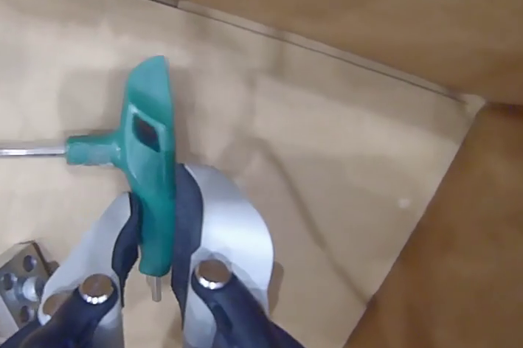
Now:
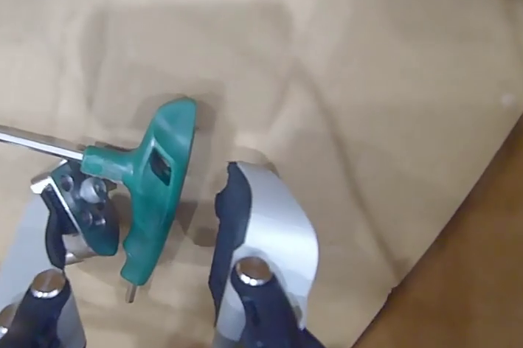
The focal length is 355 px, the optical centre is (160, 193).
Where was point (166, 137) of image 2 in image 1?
moved
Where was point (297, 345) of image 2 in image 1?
on the gripper
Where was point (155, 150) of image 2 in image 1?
moved
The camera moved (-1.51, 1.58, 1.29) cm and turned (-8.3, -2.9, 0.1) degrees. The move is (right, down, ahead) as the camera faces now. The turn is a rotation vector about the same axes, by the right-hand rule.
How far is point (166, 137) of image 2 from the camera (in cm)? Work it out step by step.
In image 1: it moved, so can't triangulate
Depth by eye ≈ 10.8 cm
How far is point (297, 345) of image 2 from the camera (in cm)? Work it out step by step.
In image 1: it moves with the camera, so can't triangulate
Depth by eye ≈ 7.0 cm
